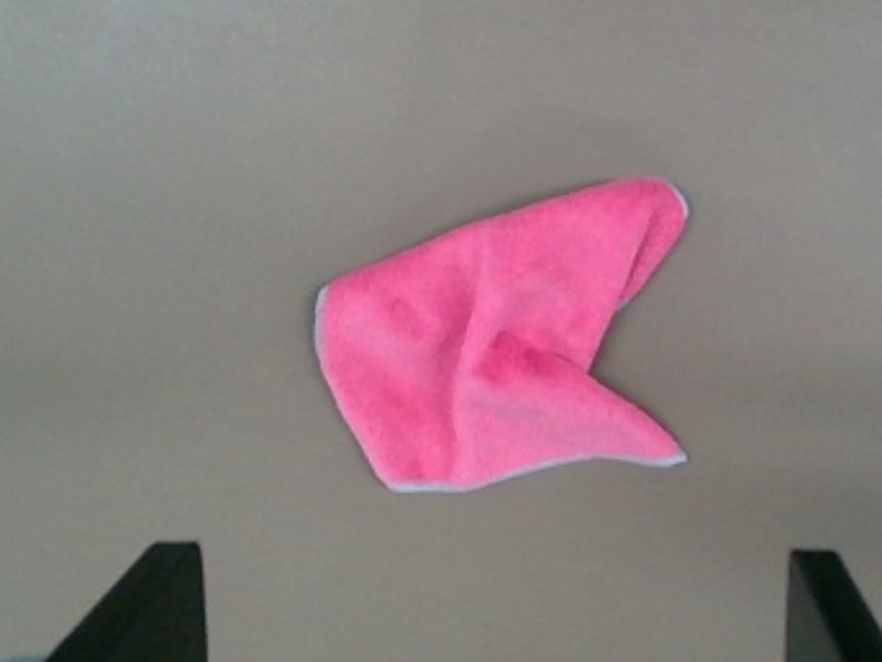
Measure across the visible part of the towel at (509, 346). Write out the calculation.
Physical size ≈ 15.2 cm
Endpoints: (493, 217), (525, 471)
Size in pixels = √((525 − 493)² + (471 − 217)²) = 256 px
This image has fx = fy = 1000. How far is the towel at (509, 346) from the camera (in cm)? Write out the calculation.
Depth = focal length × physical size / size in pixels = 1000 × 15.2 / 256 = 59.4 cm
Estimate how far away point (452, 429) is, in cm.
57.7
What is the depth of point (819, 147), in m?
0.574
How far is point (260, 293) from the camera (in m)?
0.569
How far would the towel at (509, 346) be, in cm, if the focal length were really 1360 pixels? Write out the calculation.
Depth = focal length × physical size / size in pixels = 1360 × 15.2 / 256 = 80.8 cm
